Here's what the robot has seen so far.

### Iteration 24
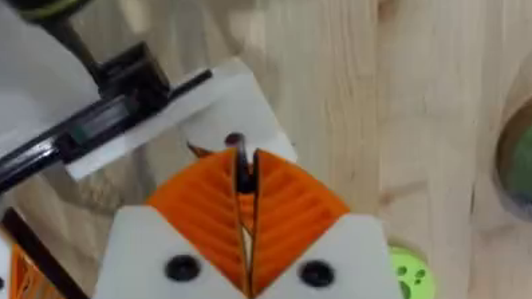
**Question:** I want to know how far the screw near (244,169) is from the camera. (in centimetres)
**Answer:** 18.5

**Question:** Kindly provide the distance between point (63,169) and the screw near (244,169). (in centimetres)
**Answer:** 25.8

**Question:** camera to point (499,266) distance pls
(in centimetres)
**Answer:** 50.1


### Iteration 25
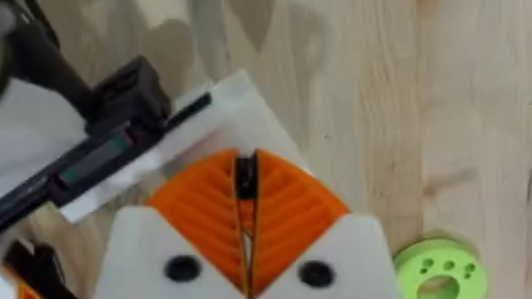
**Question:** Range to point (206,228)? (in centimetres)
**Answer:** 16.1

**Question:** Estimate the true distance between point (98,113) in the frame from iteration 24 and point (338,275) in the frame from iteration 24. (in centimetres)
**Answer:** 10.9

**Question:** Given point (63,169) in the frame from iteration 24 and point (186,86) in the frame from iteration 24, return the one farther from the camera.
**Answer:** point (63,169) in the frame from iteration 24

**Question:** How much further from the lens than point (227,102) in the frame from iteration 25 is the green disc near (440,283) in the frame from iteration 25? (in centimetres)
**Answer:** 27.5

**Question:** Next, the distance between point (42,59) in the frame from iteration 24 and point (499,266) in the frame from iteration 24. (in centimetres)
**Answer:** 48.8

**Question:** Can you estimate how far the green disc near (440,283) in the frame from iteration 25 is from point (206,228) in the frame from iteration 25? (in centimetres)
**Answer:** 35.8

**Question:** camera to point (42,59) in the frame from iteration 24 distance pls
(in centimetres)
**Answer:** 14.1

